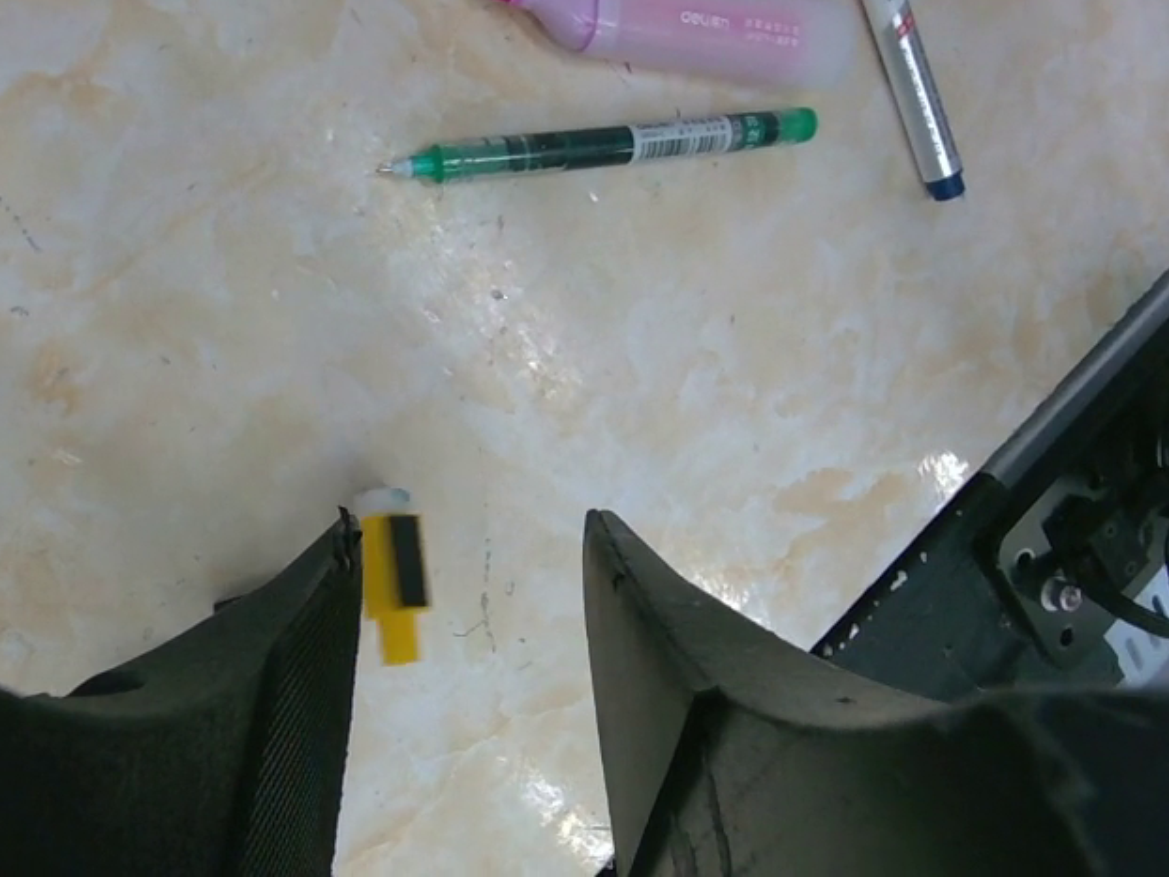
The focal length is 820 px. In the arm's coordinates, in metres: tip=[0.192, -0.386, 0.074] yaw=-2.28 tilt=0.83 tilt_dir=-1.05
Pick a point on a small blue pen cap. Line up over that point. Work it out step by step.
Small blue pen cap: at (944, 190)
Spot straight below the gripper: (397, 479)
Gap right in the image ≈ 0.166 m
Gap up in the image ≈ 0.082 m
Image right, in the arm's axes = (cos(yaw), sin(yaw)) = (cos(-2.28), sin(-2.28)) = (-0.651, -0.759)
Image up, in the arm's axes = (-sin(yaw), cos(yaw)) = (0.759, -0.651)
Move = gap right × image right + gap up × image up = 0.166 × (-0.651, -0.759) + 0.082 × (0.759, -0.651) = (-0.046, -0.179) m
New position = tip + move = (0.192, -0.386) + (-0.046, -0.179) = (0.146, -0.565) m
Length of the move = √((-0.046)² + (-0.179)²) = 0.185 m
Lined up already (within 0.02 m)? 0.185 ≥ 0.02, so no
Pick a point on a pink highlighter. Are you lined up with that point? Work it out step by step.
Pink highlighter: at (722, 27)
Spot straight below the gripper: (397, 479)
Gap right in the image ≈ 0.079 m
Gap up in the image ≈ 0.114 m
Image right, in the arm's axes = (cos(yaw), sin(yaw)) = (cos(-2.28), sin(-2.28)) = (-0.651, -0.759)
Image up, in the arm's axes = (-sin(yaw), cos(yaw)) = (0.759, -0.651)
Move = gap right × image right + gap up × image up = 0.079 × (-0.651, -0.759) + 0.114 × (0.759, -0.651) = (0.035, -0.134) m
New position = tip + move = (0.192, -0.386) + (0.035, -0.134) = (0.227, -0.520) m
Length of the move = √(0.035² + (-0.134)²) = 0.138 m
Lined up (within 0.02 m)? 0.138 ≥ 0.02, so no
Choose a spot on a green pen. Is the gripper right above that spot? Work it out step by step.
Green pen: at (613, 145)
Spot straight below the gripper: (397, 479)
Gap right in the image ≈ 0.052 m
Gap up in the image ≈ 0.084 m
Image right, in the arm's axes = (cos(yaw), sin(yaw)) = (cos(-2.28), sin(-2.28)) = (-0.651, -0.759)
Image up, in the arm's axes = (-sin(yaw), cos(yaw)) = (0.759, -0.651)
Move = gap right × image right + gap up × image up = 0.052 × (-0.651, -0.759) + 0.084 × (0.759, -0.651) = (0.030, -0.094) m
New position = tip + move = (0.192, -0.386) + (0.030, -0.094) = (0.222, -0.480) m
Length of the move = √(0.030² + (-0.094)²) = 0.099 m
Lined up (within 0.02 m)? 0.099 ≥ 0.02, so no
